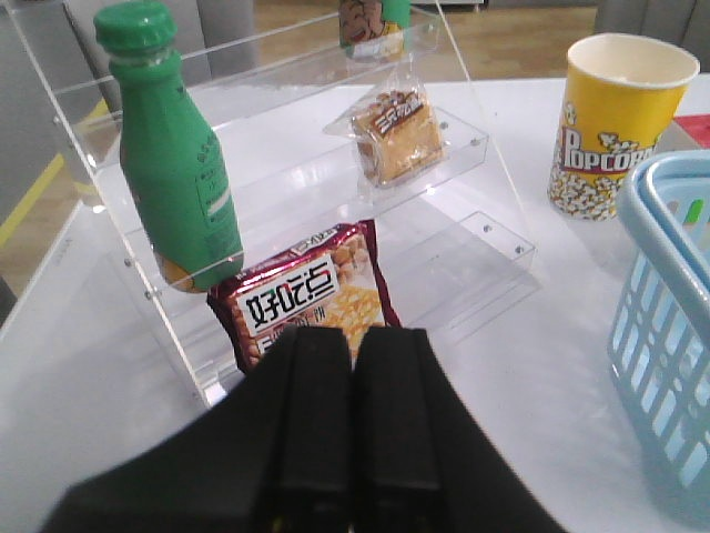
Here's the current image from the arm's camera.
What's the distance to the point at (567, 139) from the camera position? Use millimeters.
Roughly 577 mm from the viewpoint.
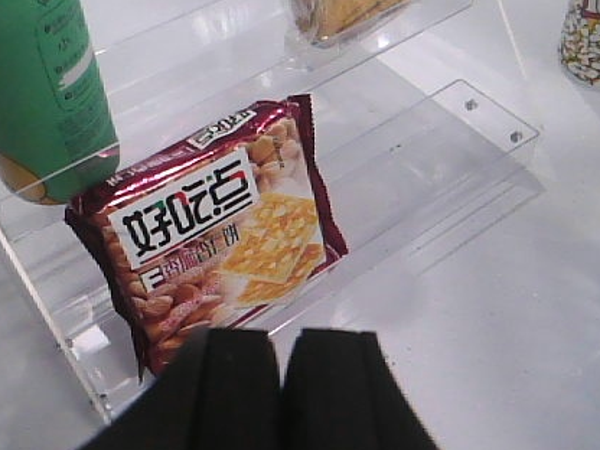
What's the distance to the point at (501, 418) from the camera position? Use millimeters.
Roughly 402 mm from the viewpoint.
